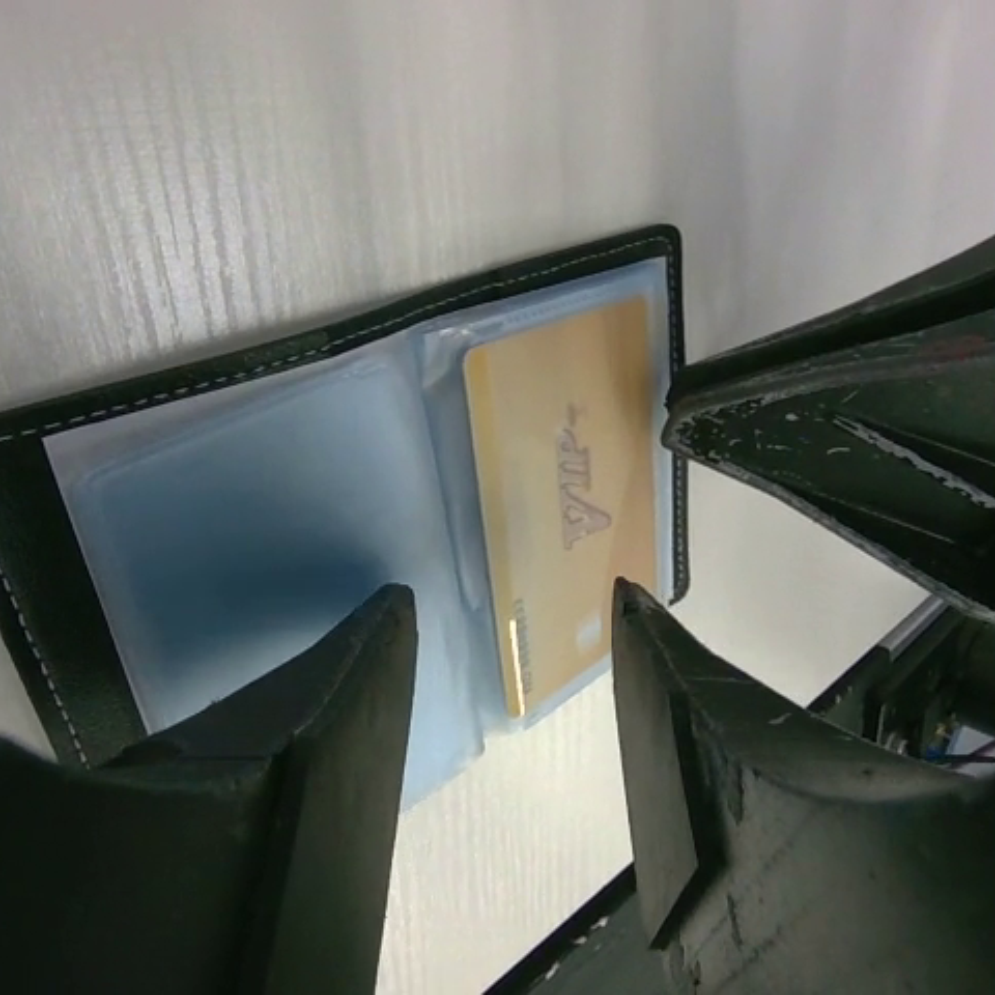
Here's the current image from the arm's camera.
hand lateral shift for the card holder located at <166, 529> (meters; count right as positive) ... -0.055
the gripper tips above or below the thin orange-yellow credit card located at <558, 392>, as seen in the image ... below
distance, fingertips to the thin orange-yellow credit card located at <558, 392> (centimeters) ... 4.9
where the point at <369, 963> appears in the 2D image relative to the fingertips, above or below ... below
